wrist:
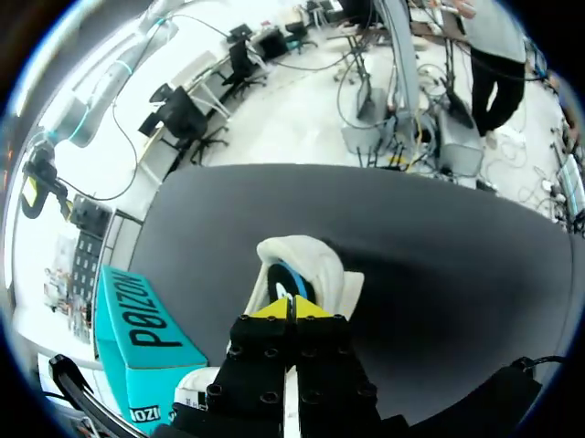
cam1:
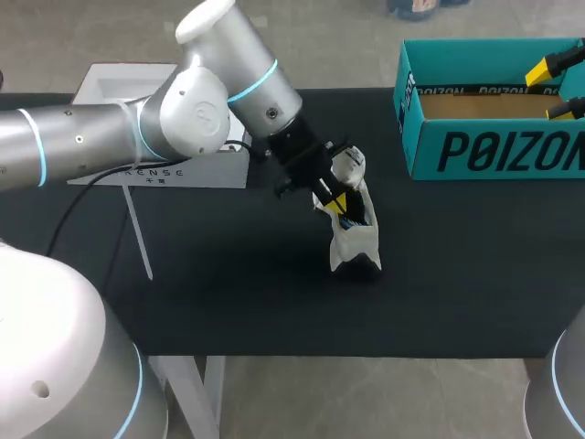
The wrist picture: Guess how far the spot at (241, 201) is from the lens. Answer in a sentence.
The depth is 35.8cm.
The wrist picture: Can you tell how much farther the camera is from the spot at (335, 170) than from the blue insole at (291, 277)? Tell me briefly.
Looks like 14.8cm.
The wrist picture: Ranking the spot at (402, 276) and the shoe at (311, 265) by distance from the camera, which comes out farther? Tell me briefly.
the spot at (402, 276)
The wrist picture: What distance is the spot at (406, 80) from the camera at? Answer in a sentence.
The spot at (406, 80) sits about 54.8cm away.
